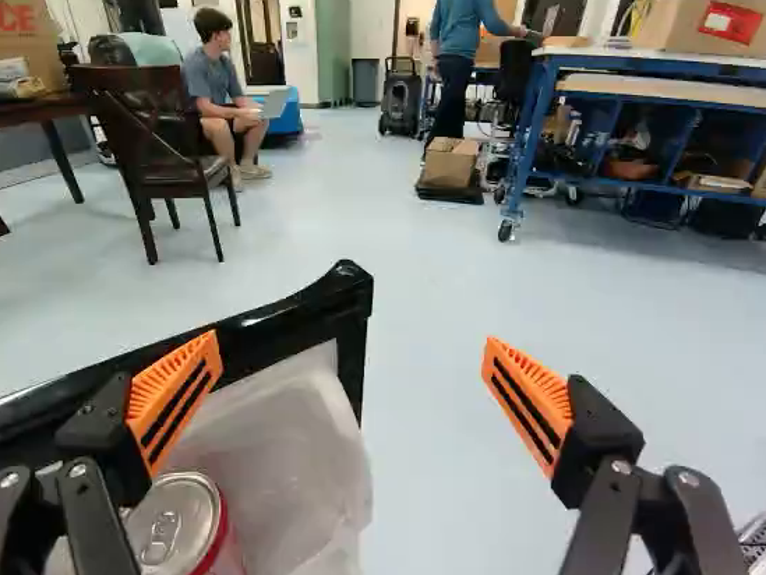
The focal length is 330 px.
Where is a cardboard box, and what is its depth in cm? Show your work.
Location: (451, 157)
Edge pixels: (425, 157), (473, 166)
Size in pixels = sqrt((473 - 425)^2 + (166 - 157)^2) = 49 px
Actual size ≈ 38.3 cm
Depth = focal length * actual size / size in pixels = 330 * 38.3 / 49 = 257.9 cm
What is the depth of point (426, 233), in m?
2.089
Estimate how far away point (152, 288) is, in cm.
154.2
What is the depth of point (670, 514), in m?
0.094
